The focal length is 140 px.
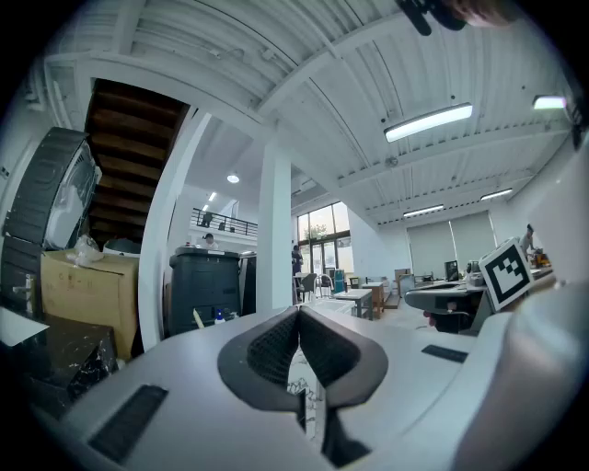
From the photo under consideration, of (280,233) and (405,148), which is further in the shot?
(405,148)

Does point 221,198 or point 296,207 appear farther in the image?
point 296,207

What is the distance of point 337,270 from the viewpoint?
16.170 feet

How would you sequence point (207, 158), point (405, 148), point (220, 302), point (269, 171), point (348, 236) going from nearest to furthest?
point (220, 302), point (269, 171), point (405, 148), point (207, 158), point (348, 236)

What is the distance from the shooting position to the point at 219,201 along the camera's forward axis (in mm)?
6120

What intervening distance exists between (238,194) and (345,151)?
5571 mm

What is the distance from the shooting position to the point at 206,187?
5229mm

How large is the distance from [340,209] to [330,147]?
4.922m

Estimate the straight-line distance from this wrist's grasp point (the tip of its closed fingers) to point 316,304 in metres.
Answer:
1.579

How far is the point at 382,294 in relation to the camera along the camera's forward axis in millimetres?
2868

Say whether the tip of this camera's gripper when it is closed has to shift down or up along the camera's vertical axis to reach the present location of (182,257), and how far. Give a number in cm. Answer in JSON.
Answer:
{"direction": "down", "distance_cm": 9.5}

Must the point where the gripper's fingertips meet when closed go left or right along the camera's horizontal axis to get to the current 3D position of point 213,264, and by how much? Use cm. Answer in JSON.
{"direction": "left", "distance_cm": 65.7}

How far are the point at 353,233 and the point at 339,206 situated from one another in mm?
1612

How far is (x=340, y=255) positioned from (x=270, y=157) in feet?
18.332

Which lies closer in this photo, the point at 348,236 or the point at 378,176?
the point at 378,176

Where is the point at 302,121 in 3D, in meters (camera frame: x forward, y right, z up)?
(1.451, 0.081, 1.445)

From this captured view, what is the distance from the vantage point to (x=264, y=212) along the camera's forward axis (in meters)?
1.238

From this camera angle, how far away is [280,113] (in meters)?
1.335

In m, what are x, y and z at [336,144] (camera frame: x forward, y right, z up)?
(1.798, 0.599, 1.365)

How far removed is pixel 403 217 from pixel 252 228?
689.2 cm

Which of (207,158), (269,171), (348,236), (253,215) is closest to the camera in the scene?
(269,171)

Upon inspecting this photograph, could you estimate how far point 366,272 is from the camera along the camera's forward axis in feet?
16.988

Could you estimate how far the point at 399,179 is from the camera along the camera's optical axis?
2.434 meters

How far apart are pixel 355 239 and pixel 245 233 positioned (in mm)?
5246

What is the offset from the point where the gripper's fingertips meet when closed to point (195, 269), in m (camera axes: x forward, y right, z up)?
(0.777, -0.750, -0.192)

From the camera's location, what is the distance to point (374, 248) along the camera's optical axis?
515.2cm

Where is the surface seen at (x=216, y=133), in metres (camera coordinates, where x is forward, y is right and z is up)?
(3.401, -2.460, 3.217)
